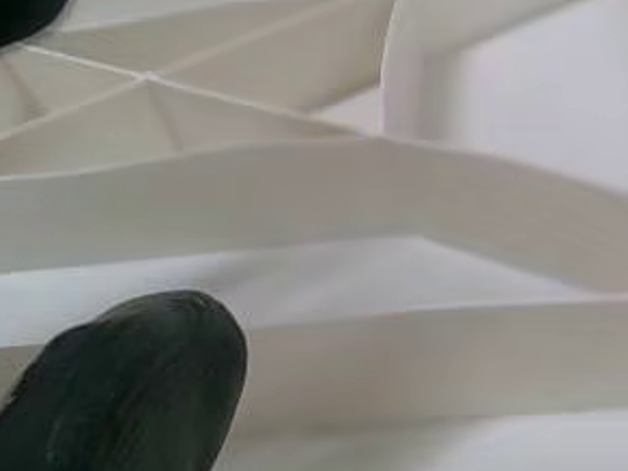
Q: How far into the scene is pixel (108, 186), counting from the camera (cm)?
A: 23.0 centimeters
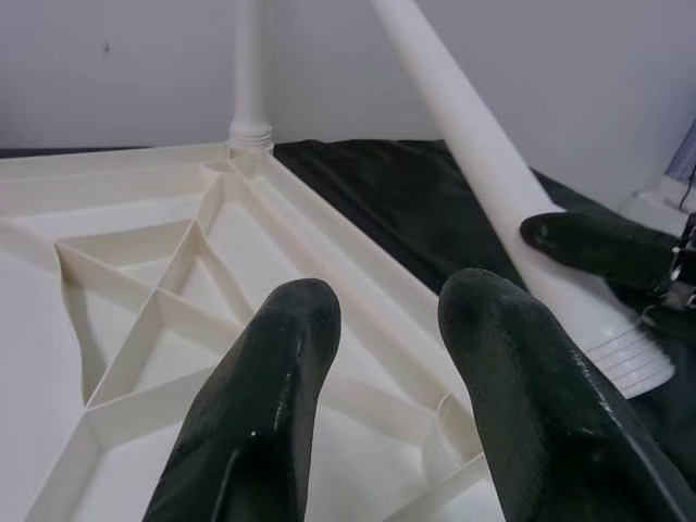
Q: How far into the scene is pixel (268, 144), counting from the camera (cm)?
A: 52.3 centimeters
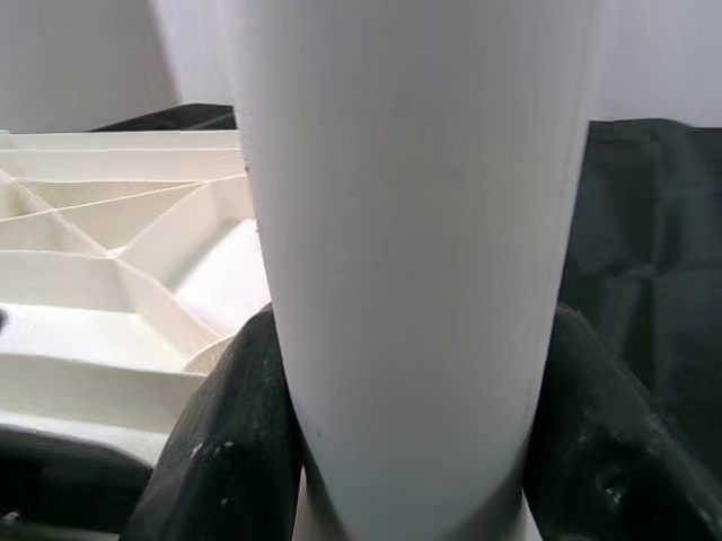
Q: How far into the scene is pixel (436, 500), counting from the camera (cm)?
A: 6.0 centimeters
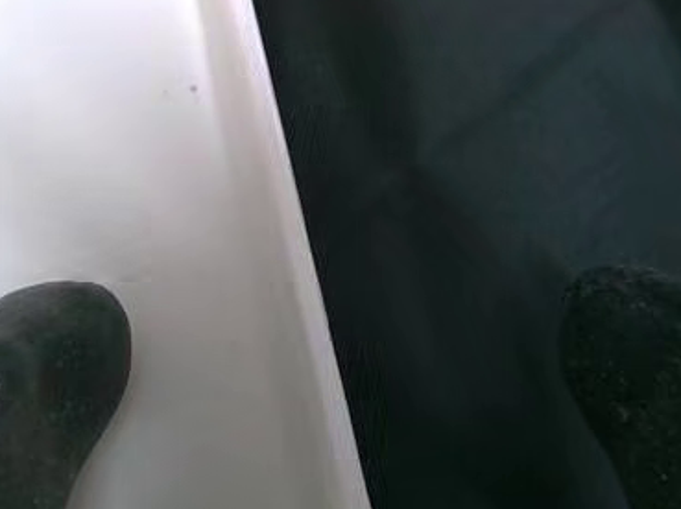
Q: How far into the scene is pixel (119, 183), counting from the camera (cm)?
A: 11.4 centimeters
